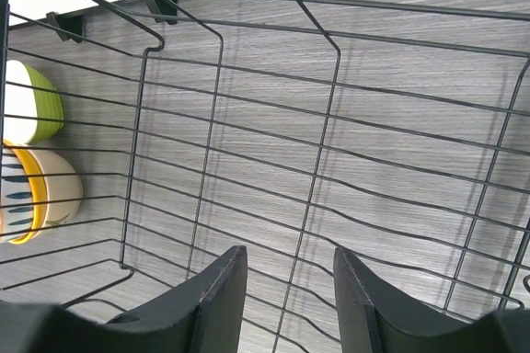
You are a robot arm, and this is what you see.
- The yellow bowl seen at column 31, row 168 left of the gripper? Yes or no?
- yes
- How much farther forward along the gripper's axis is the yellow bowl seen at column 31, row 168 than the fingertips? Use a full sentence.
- Ignoring sideways offset, the yellow bowl seen at column 31, row 168 is ahead of the fingertips along the tool axis by 198 mm.
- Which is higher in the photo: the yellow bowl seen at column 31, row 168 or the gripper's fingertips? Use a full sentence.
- In the photo, the yellow bowl seen at column 31, row 168 appears higher than the gripper's fingertips.
